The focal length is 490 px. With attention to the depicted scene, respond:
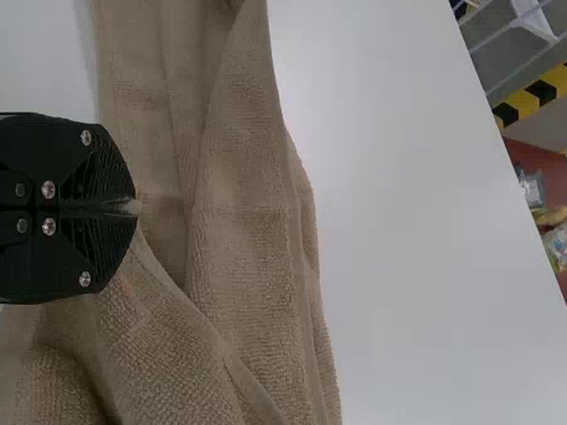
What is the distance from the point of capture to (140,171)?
0.897ft

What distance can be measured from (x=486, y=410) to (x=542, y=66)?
2156 mm

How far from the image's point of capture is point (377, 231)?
0.37m

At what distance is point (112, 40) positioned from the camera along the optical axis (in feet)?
0.98

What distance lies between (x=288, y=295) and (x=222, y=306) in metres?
0.04

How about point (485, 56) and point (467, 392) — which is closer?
point (467, 392)

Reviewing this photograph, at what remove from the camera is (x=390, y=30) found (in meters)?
0.51

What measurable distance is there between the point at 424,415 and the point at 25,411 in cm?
24.3

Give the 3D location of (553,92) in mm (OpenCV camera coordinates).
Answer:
(1191, -532, 2098)

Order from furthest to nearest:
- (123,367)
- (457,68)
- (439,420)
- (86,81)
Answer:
(457,68) → (439,420) → (86,81) → (123,367)

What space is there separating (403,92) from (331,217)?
0.623ft

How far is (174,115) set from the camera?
0.30m

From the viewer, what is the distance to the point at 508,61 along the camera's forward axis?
2.22 meters

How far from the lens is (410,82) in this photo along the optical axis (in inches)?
19.10

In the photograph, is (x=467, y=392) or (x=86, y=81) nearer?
(x=86, y=81)

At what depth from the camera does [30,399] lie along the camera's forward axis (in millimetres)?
187

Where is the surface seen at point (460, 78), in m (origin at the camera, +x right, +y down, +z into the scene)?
(0.203, -0.154, 0.549)

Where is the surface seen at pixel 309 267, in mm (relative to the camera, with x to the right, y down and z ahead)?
(17, 35, 316)

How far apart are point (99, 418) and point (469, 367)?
276mm

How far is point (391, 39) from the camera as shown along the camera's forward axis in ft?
1.64

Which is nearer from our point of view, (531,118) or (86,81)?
(86,81)

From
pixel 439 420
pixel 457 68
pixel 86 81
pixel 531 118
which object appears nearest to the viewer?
pixel 86 81

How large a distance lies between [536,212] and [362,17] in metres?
1.69
